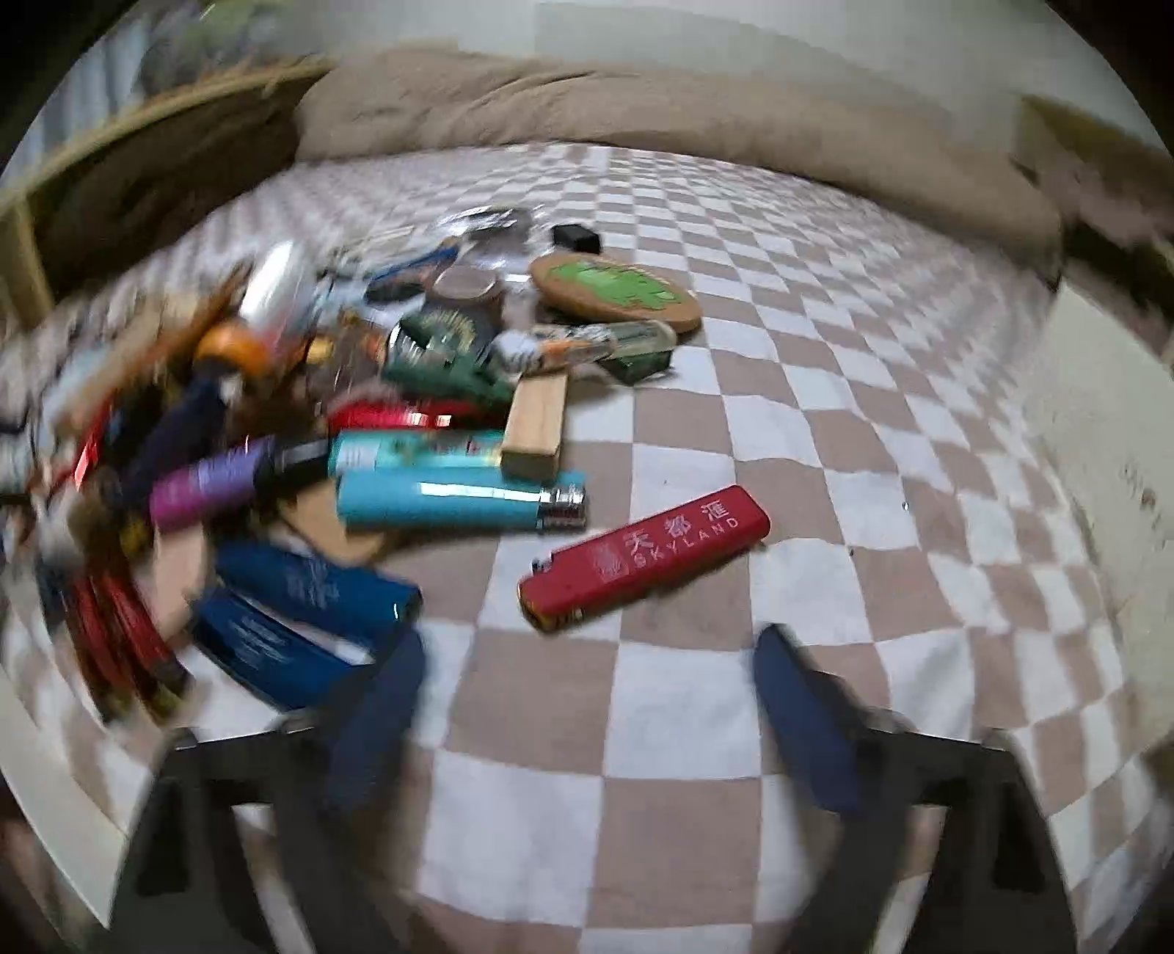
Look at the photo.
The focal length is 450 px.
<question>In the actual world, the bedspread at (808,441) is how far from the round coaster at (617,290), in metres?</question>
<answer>About 0.121 metres</answer>
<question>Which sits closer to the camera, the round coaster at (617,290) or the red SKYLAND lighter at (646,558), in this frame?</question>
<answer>The red SKYLAND lighter</answer>
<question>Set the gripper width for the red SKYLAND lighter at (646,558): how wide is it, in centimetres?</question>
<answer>About 2.1 centimetres</answer>
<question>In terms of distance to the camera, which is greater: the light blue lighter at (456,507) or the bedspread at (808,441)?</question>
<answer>The bedspread</answer>
